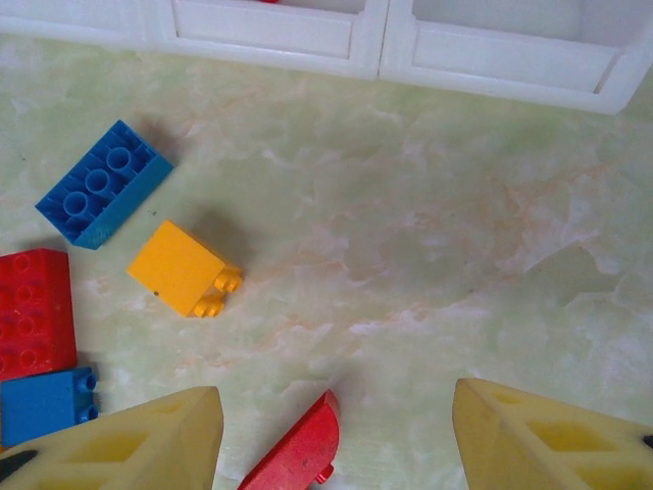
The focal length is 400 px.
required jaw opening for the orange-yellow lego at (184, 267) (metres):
0.031
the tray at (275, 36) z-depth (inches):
7.8
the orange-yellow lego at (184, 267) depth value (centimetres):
18.8
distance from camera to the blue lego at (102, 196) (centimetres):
21.1
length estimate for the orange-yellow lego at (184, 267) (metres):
0.048
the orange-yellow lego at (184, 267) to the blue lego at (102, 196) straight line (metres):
0.068
